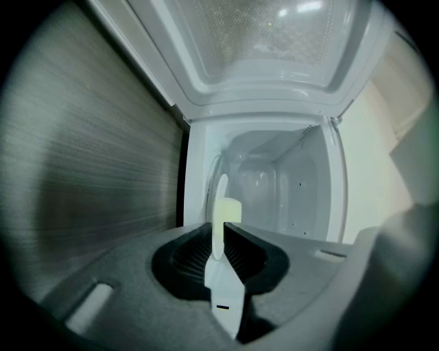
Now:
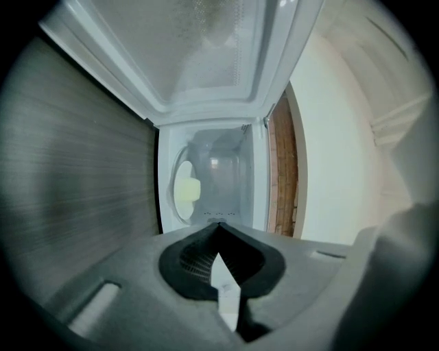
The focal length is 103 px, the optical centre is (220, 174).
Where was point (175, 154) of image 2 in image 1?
[210, 162]
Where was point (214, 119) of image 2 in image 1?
[275, 113]
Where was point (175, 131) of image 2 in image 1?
[213, 128]
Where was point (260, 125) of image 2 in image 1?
[330, 128]
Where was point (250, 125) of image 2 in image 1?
[318, 127]
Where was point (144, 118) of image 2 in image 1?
[171, 104]
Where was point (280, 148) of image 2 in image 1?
hidden
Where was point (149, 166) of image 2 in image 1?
[172, 178]
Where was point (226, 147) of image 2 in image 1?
[262, 159]
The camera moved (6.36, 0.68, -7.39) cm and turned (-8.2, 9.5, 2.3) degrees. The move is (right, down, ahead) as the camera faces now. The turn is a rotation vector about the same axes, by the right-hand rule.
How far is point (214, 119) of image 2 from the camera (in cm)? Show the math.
Match in image 1: (275, 113)
Lens distortion: too large to triangulate
Estimated depth ≈ 19.1 cm
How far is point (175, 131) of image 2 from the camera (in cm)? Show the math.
Match in image 1: (213, 128)
Lens distortion: too large to triangulate
Estimated depth ≈ 21.6 cm
